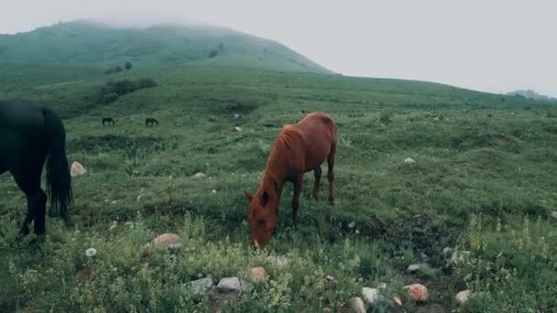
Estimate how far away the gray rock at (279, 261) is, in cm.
664.8
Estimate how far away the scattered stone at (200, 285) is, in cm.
590.4
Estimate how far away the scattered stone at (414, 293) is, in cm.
624.6
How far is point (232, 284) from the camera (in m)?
5.979
